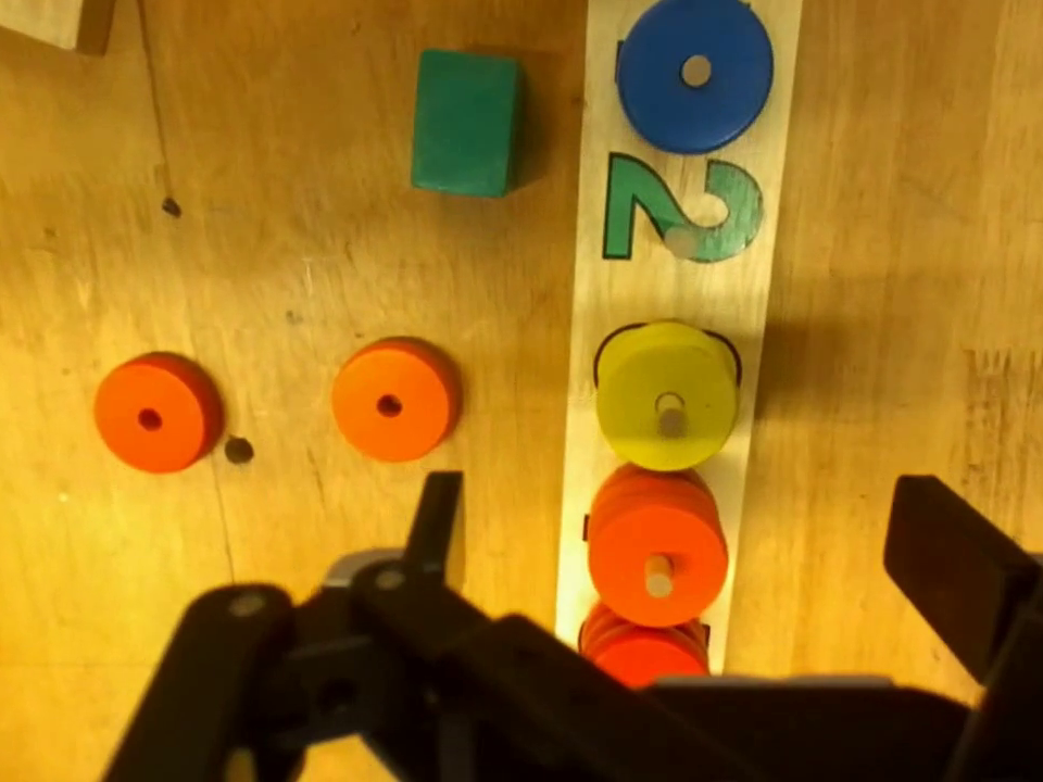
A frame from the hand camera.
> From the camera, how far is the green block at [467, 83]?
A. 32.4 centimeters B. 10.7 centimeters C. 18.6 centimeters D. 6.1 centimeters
C.
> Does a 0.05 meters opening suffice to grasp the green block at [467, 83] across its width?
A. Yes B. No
A.
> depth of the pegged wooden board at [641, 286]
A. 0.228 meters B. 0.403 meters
A.
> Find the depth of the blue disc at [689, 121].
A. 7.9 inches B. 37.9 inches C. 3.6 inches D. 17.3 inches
A.
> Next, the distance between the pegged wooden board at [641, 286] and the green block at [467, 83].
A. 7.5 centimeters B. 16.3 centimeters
A.
